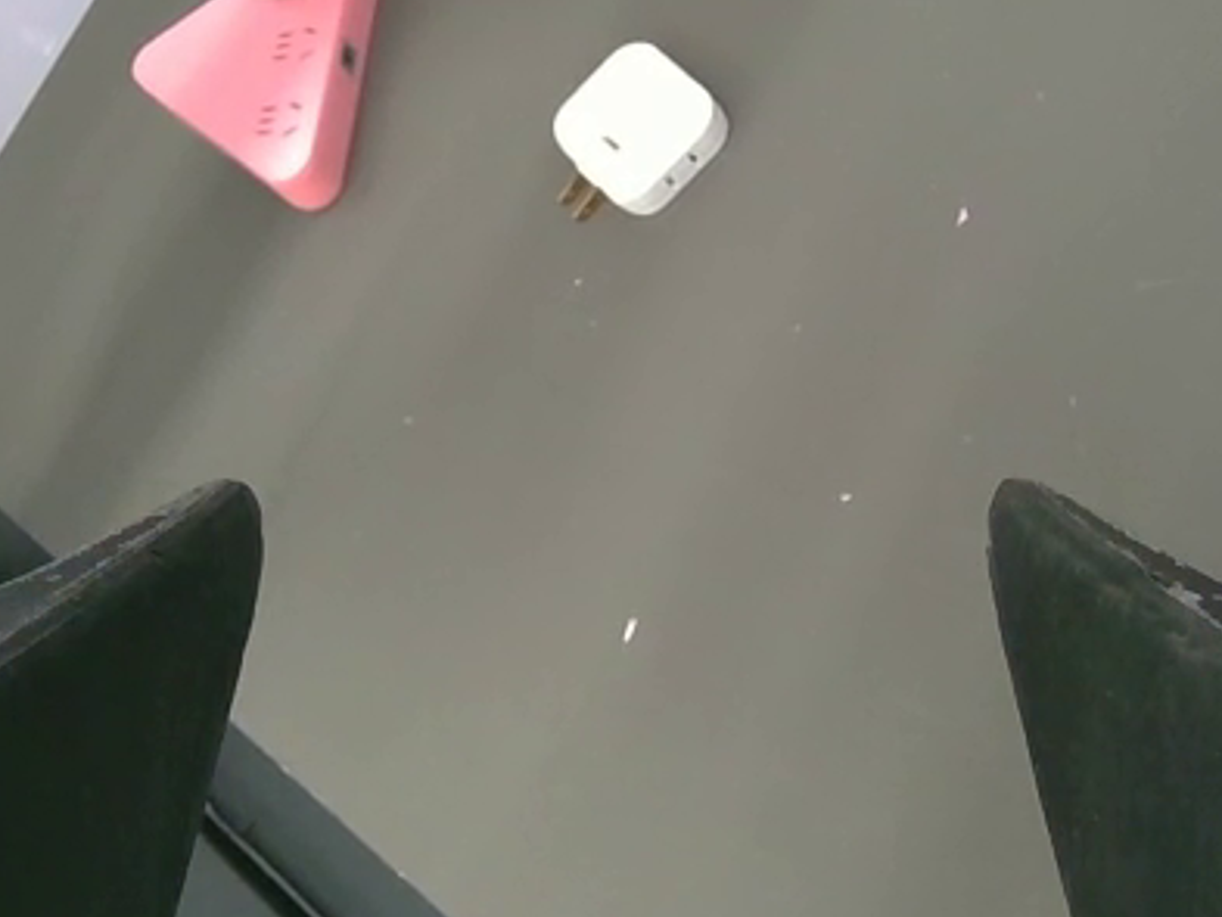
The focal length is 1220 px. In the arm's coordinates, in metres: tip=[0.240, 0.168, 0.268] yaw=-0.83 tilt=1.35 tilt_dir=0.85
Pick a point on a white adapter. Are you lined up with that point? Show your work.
White adapter: at (642, 125)
Where the gripper would land if lowered vertically: (1024, 754)
Gap right in the picture ≈ -0.115 m
Gap up in the picture ≈ 0.243 m
Picture right, in the arm's axes = (cos(yaw), sin(yaw)) = (cos(-0.83), sin(-0.83)) = (0.675, -0.738)
Picture up, in the arm's axes = (-sin(yaw), cos(yaw)) = (0.738, 0.675)
Move = gap right × picture right + gap up × picture up = -0.115 × (0.675, -0.738) + 0.243 × (0.738, 0.675) = (0.102, 0.249) m
Target = tip + move = (0.240, 0.168) + (0.102, 0.249) = (0.342, 0.417) m
Distance to move = √(0.102² + 0.249²) = 0.269 m
Lined up (within 0.02 m)? 0.269 ≥ 0.02, so no
